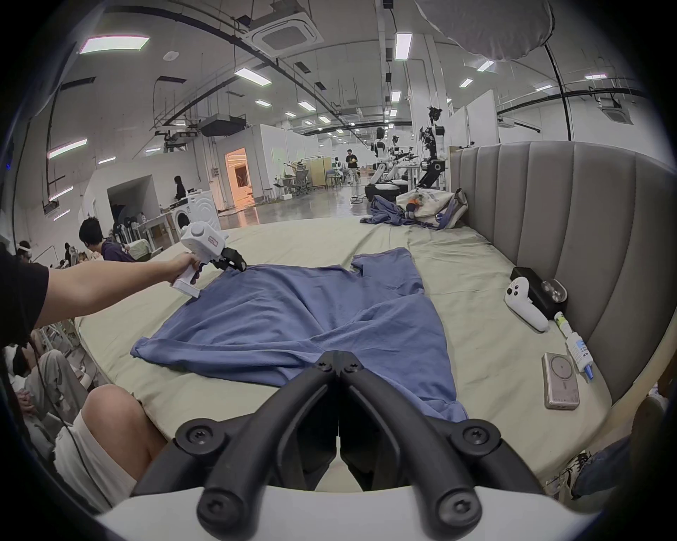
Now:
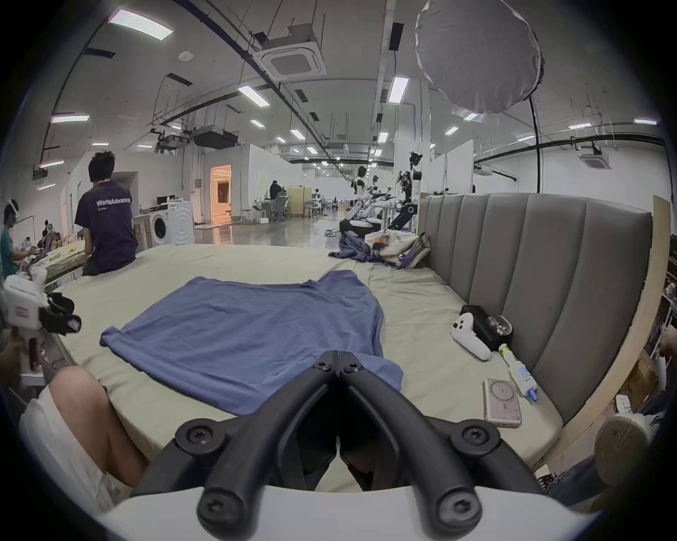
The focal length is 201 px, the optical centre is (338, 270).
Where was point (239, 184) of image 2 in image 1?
[256, 165]
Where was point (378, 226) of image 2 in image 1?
[405, 187]
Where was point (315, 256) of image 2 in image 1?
[345, 224]
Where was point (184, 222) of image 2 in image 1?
[207, 212]
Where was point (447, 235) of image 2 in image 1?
[486, 189]
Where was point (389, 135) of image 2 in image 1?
[402, 94]
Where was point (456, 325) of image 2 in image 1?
[510, 292]
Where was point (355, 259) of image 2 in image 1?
[389, 223]
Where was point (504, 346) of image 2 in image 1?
[559, 314]
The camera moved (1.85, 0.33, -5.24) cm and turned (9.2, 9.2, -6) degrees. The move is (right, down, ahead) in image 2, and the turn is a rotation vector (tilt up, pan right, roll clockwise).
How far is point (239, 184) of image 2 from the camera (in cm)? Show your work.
Match in image 1: (256, 165)
Lens distortion: too large to triangulate
Depth by eye: about 625.4 cm
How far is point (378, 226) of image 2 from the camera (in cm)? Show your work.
Match in image 1: (405, 187)
Lens distortion: too large to triangulate
Depth by eye: about 463.2 cm
